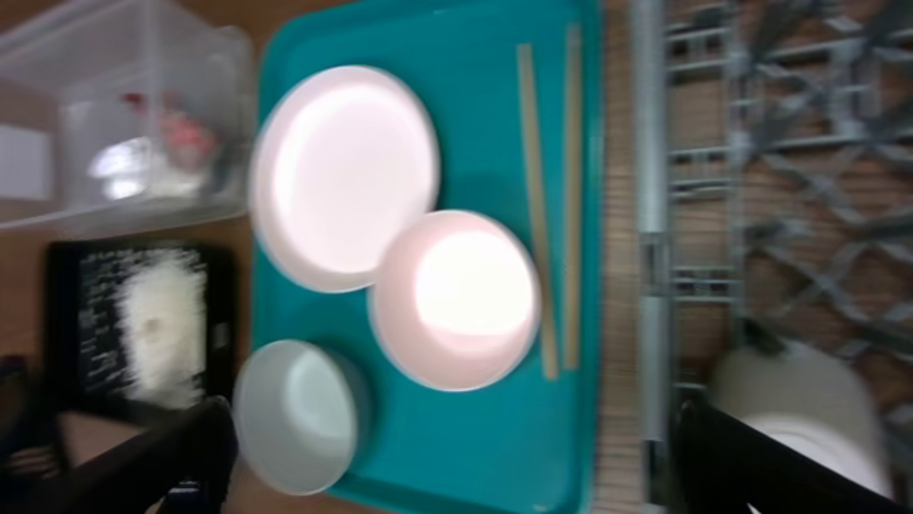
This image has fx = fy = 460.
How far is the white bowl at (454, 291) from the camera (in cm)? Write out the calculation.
Physical span ≈ 12.0 cm
Edge pixels: (424, 383), (489, 219)
Span in pixels = √((489 - 424)² + (383 - 219)²) = 176 px
Depth = focal length · physical span / span in pixels = 460 · 12.0 / 176 = 31.4 cm
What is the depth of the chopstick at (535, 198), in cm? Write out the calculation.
Physical span ≈ 24.0 cm
Edge pixels: (523, 44), (550, 379)
Span in pixels = √((550 - 523)² + (379 - 44)²) = 336 px
Depth = focal length · physical span / span in pixels = 460 · 24.0 / 336 = 32.9 cm
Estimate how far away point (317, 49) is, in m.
0.414
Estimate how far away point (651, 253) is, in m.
0.217
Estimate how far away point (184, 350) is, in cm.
47.6
